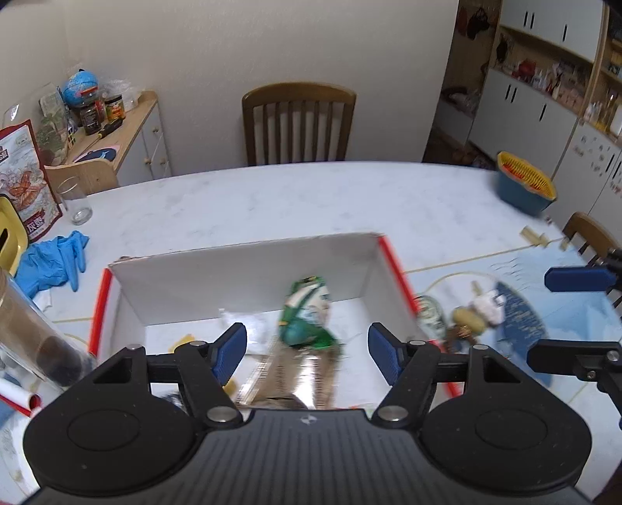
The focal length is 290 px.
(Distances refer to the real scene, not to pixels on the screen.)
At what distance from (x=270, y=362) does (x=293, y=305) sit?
0.220ft

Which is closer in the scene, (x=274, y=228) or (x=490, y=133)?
(x=274, y=228)

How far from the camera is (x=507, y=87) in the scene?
1649 mm

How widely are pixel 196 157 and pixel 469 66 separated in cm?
278.6

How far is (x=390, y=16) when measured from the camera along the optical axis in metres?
0.83

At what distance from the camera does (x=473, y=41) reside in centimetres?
195.8

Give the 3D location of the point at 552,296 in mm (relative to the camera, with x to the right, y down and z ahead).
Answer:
(437, 67, 378)

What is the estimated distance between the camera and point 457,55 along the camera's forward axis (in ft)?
6.98

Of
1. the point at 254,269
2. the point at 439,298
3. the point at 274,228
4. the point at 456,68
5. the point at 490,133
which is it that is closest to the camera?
the point at 254,269

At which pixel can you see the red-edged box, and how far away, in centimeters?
(393, 264), 26.2 centimeters

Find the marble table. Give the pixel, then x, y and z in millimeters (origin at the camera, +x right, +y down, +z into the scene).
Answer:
(311, 198), at (7, -104, 495)

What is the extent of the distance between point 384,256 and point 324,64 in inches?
40.55

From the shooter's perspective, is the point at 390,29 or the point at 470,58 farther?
the point at 470,58

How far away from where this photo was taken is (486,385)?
62 mm

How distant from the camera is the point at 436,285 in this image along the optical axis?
38.3cm

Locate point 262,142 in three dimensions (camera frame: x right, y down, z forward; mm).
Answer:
(-177, -465, 1089)

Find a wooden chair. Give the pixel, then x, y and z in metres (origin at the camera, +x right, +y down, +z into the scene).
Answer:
(297, 124), at (-0.039, -0.549, 1.103)

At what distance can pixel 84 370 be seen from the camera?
9.65 inches

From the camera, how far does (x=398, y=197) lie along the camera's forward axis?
20.48 inches

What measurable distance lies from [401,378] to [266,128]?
3.705ft

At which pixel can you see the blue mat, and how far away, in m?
(521, 323), 0.342 m

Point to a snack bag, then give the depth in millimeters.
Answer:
[307, 311], 251 millimeters
